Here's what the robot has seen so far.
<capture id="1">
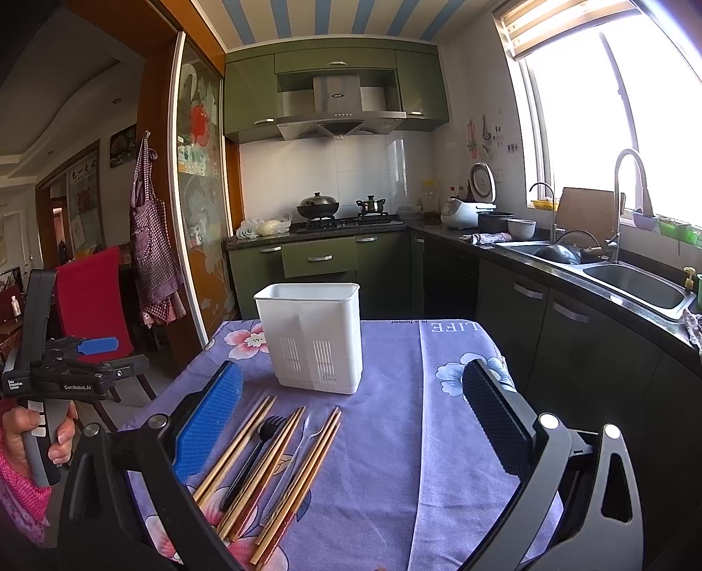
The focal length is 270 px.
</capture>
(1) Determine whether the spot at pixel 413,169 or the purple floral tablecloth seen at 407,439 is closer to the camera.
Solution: the purple floral tablecloth seen at 407,439
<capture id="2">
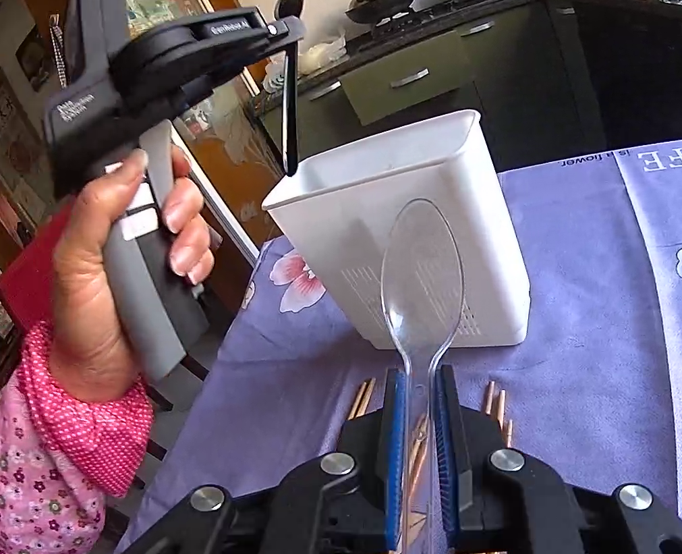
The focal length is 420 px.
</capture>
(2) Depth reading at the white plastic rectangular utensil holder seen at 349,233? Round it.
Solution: approx. 25 cm
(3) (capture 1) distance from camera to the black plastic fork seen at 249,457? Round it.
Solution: approx. 27 cm
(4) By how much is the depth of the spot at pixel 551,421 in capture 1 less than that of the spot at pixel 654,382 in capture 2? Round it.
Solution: 13 cm
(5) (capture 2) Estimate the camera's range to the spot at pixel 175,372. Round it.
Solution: approx. 201 cm
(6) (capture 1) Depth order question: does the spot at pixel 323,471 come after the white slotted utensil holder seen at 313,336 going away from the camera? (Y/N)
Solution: N
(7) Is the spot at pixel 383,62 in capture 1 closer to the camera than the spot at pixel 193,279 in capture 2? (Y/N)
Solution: N
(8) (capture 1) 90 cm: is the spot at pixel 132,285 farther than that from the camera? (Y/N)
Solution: Y
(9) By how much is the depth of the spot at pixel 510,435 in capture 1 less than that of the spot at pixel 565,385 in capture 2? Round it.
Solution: 16 cm
